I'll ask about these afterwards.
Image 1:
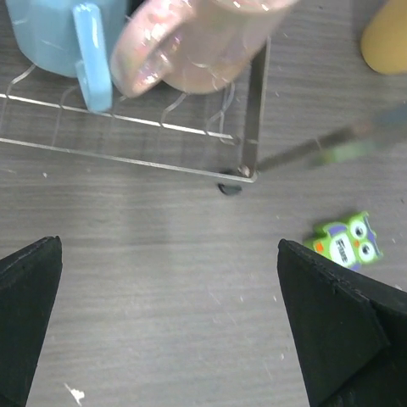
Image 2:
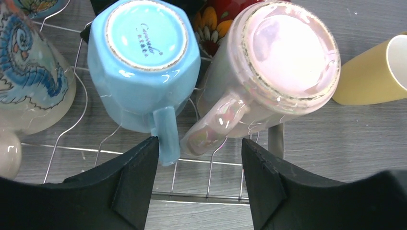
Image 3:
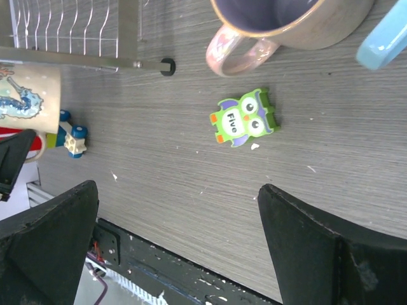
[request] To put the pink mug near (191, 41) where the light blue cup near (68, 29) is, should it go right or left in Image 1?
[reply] left
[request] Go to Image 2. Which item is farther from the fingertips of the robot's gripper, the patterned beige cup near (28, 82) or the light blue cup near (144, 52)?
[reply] the patterned beige cup
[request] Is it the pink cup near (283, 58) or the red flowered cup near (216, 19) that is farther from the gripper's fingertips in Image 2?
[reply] the red flowered cup
